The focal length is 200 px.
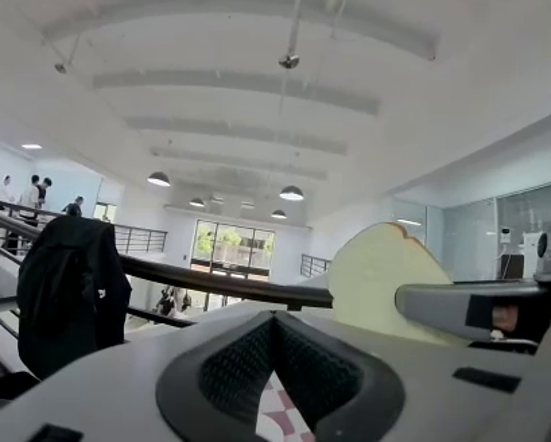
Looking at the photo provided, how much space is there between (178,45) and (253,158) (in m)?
2.916

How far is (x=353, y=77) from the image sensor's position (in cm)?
226.9

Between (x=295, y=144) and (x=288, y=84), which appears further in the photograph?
(x=295, y=144)

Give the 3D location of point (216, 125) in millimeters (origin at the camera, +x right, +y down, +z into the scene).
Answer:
(-1199, -1926, 3779)

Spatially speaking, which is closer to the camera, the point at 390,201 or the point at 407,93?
the point at 407,93

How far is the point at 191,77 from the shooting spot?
102.10 inches

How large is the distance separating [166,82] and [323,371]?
12.365ft

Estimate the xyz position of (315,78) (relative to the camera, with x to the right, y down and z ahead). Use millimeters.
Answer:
(567, -1970, 2433)

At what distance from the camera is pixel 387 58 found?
182.3cm

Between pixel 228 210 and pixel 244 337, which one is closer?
pixel 244 337

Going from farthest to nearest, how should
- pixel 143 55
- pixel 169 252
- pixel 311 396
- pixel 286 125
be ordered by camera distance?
1. pixel 169 252
2. pixel 286 125
3. pixel 143 55
4. pixel 311 396

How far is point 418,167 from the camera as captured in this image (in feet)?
6.839

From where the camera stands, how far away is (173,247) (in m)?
6.207

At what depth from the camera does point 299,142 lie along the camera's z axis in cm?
391.7

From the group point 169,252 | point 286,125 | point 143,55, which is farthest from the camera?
point 169,252

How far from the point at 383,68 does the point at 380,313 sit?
9.796 feet

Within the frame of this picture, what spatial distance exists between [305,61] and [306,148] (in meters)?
1.921

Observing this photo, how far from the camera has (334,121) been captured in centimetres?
321.6

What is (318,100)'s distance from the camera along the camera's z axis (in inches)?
110.07

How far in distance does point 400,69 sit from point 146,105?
4.236 meters

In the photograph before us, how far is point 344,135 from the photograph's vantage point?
3.493 meters

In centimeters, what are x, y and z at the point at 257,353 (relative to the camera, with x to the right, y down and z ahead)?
(-0.8, 6.4, 8.7)

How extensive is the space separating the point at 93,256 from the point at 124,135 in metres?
5.026
